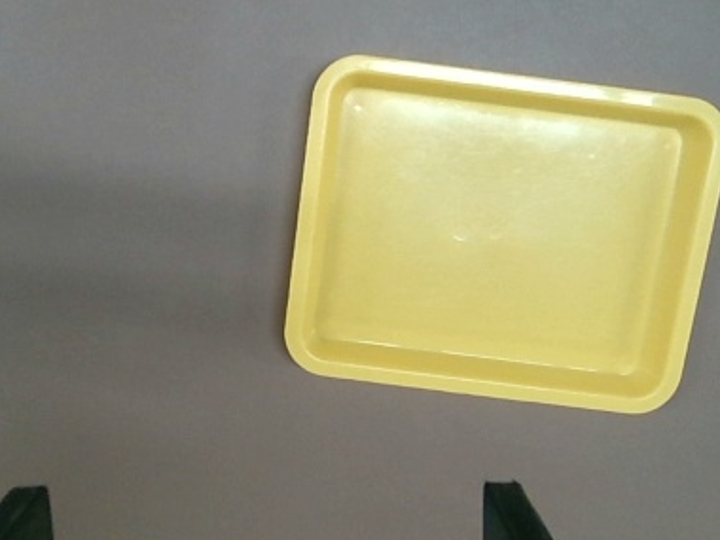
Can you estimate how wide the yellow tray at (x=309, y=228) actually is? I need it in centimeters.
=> 33.5 centimeters
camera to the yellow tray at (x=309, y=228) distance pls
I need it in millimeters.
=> 596 millimeters
